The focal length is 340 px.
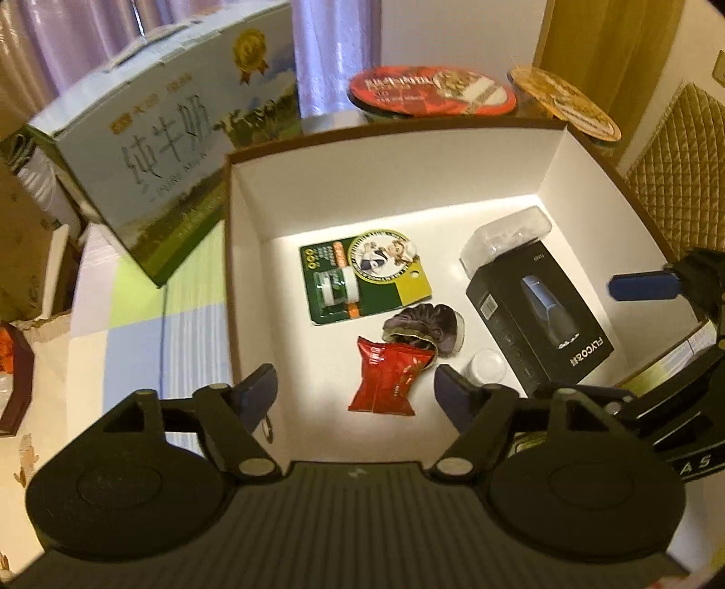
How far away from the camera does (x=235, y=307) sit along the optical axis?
183mm

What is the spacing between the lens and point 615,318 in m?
0.277

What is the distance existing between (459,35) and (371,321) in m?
0.805

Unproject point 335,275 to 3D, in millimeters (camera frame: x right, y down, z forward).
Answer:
(-17, -11, 284)

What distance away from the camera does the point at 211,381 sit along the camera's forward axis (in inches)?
10.55

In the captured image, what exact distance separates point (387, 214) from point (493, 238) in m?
0.121

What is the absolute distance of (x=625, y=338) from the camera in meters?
0.263

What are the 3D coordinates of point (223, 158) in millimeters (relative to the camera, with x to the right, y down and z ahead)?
(-137, -134, 311)

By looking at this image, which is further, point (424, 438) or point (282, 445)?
point (424, 438)

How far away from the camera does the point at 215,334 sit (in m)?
0.290

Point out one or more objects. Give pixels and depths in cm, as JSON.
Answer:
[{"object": "black rectangular shaver carton", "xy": [539, 326], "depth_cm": 23.9}]

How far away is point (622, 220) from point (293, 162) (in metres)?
0.309

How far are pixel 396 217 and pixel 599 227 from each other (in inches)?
8.69

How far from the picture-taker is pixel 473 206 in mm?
362

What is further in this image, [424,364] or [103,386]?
[103,386]

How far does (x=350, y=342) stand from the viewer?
0.936 feet

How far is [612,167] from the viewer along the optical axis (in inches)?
9.38

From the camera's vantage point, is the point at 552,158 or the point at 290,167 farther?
the point at 552,158
